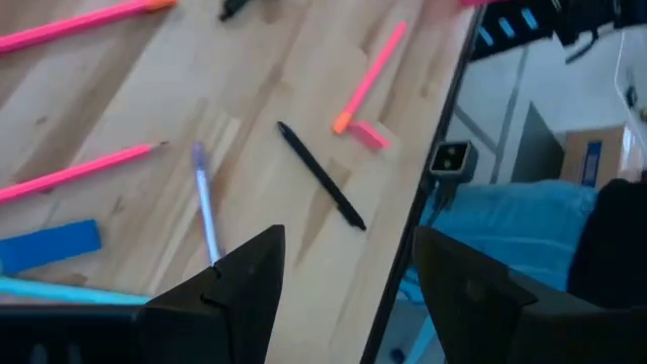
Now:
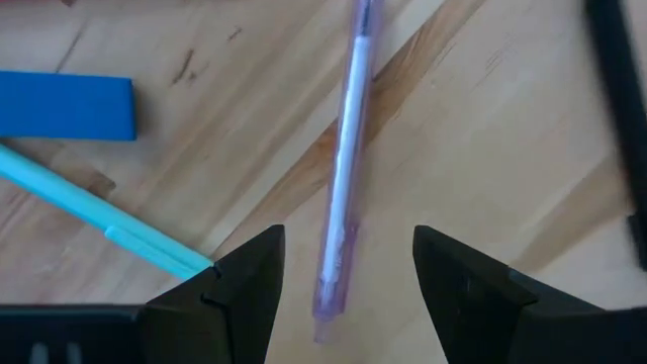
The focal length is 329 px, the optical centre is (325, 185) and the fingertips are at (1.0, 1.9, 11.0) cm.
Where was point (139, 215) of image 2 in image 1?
[105, 288]
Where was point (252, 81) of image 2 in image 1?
[154, 201]
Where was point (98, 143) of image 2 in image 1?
[75, 257]
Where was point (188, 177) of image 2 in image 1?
[130, 259]
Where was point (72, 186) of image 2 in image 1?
[61, 286]
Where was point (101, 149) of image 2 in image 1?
[75, 261]
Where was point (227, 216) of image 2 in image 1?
[156, 274]
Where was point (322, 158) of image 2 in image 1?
[197, 226]
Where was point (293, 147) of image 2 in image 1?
[181, 226]
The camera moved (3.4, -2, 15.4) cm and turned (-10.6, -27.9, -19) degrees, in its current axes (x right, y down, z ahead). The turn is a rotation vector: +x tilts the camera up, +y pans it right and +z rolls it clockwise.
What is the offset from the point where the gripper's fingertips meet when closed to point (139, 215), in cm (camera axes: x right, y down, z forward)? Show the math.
Same point in image 1: (105, 288)
Lens distortion: small
Without the rotation = (105, 288) rotated by (10.6, 27.9, 19) degrees = (284, 174)
Disparity in x = 284 − 139 = 145 px
Pixels from centre = 284 − 325 = -41 px
Depth = (focal length × move right − pixels from centre × move ahead) / disparity = (329 × 3.4 − (-41) × 15.4) / 145 = (1118.6 − (-631.4)) / 145 = 1750 / 145 = 12.1 cm
Right of the camera = (x − centre x) × depth / focal length = (139 − 325) × 12.1 / 329 = -6.8 cm
Down from the camera = (y − centre y) × depth / focal length = (215 − 185) × 12.1 / 329 = 1.1 cm
From the fingertips = (right, down, depth) − fingertips = (-6.8, 1.1, 12.1) − (1.0, 1.9, 11.0) = (-7.8, -0.8, 1.1) cm
Is that point where the fingertips would close? no
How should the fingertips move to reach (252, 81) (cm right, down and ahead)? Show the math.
Same point in image 1: (154, 201)
Lens distortion: small
Without the rotation = (154, 201) rotated by (10.6, 27.9, 19) degrees = (337, 115)
Disparity in x = 337 − 252 = 85 px
Pixels from centre = 337 − 325 = 12 px
Depth = (focal length × move right − pixels from centre × move ahead) / disparity = (329 × 3.4 − 12 × 15.4) / 85 = (1118.6 − 184.8) / 85 = 933.8 / 85 = 11.0 cm
Right of the camera = (x − centre x) × depth / focal length = (252 − 325) × 11.0 / 329 = -2.4 cm
Down from the camera = (y − centre y) × depth / focal length = (81 − 185) × 11.0 / 329 = -3.5 cm
From the fingertips = (right, down, depth) − fingertips = (-2.4, -3.5, 11.0) − (1.0, 1.9, 11.0) = (-3.4, -5.4, 0.0) cm
Is that point where the fingertips would close? no
